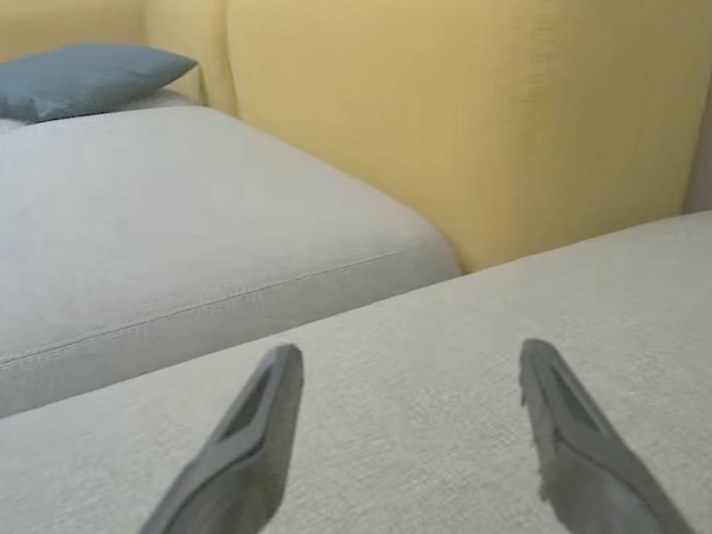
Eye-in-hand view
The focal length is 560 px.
Quick one: depth of the surface at column 485, row 353? (in cm) Reply in plain English. Maybe 32.6 cm.
is the camera less than 23 cm away from the surface at column 31, row 323
Reply YES or NO. NO.
Please identify which of the surface at column 54, row 525 and the surface at column 628, row 137 is nearest the camera. Reply in plain English. The surface at column 54, row 525, I think.
Could you work out the distance between the surface at column 31, row 323 and the surface at column 54, row 525? (in cm) Reply in plain English. Looks like 30.0 cm.
i need the depth for the surface at column 296, row 293
(in cm) Reply in plain English. About 55.9 cm from the camera.
